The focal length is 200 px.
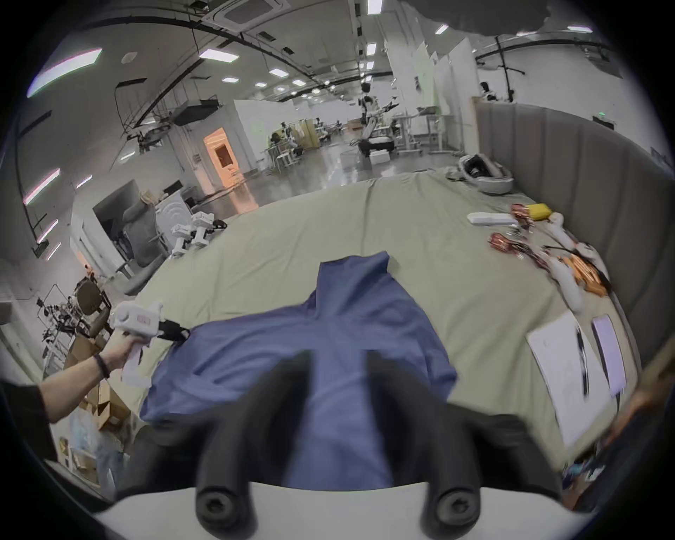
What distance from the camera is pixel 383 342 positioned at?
11.93 inches

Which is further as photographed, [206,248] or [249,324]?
[206,248]

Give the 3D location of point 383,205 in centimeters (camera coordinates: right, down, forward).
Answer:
(16.1, -22.9, 67.3)

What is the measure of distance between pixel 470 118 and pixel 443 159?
0.86 metres

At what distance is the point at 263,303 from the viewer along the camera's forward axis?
0.46m

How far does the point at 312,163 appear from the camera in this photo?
4.68 m

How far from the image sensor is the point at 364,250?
1.667ft

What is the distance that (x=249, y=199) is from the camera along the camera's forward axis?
3.81 m

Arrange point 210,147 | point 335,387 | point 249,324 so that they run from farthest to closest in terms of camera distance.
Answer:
point 210,147, point 249,324, point 335,387

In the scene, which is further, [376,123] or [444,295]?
[376,123]

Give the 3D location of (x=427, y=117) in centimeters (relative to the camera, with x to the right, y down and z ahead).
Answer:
(172.1, -292.7, 284.3)

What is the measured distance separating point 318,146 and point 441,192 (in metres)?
7.17

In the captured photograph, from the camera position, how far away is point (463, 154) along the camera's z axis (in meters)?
2.55

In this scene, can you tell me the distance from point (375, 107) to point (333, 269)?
4.03 metres

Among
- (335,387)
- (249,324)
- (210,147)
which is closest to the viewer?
(335,387)

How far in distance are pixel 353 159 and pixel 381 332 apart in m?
4.29

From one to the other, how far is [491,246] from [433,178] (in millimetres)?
516

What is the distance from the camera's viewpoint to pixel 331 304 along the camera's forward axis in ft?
1.28

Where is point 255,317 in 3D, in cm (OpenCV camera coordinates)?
(-18.4, 10.7, 41.8)

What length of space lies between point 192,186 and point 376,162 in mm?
6893

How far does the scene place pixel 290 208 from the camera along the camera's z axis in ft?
3.00

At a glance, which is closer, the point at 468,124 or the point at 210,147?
the point at 468,124

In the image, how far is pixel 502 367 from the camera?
210mm
